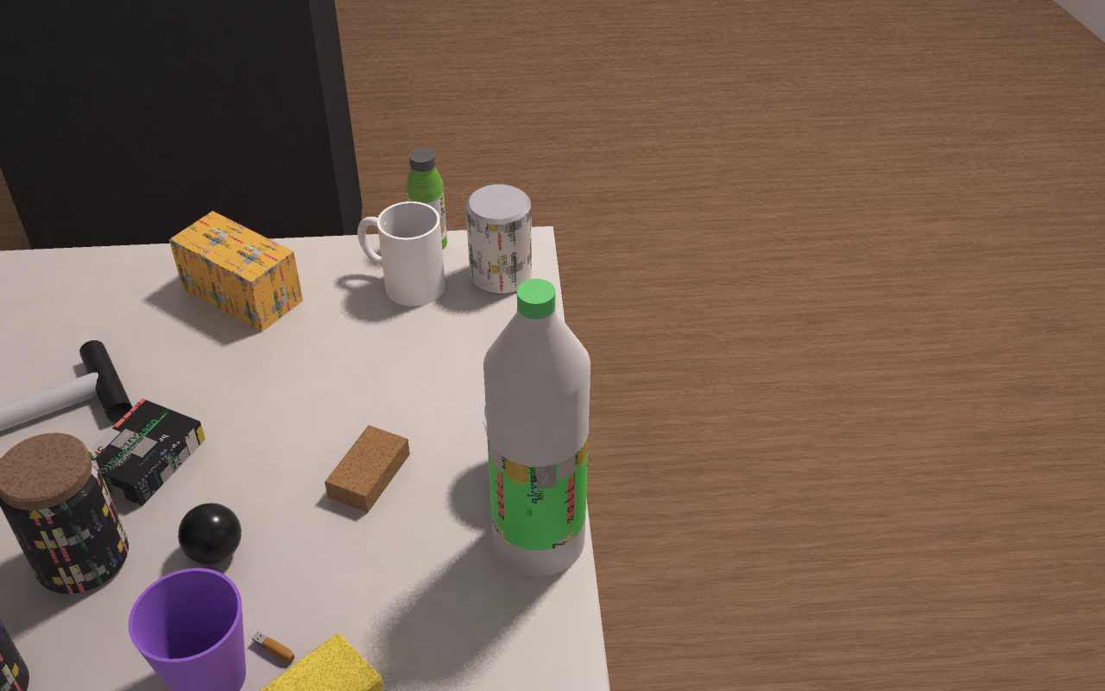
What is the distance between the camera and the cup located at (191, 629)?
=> 1.01 m.
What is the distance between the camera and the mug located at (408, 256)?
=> 1.32 m.
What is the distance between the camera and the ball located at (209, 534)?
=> 1.07 m.
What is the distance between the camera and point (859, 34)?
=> 3.70 m.
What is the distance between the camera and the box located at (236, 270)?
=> 1.30 m.
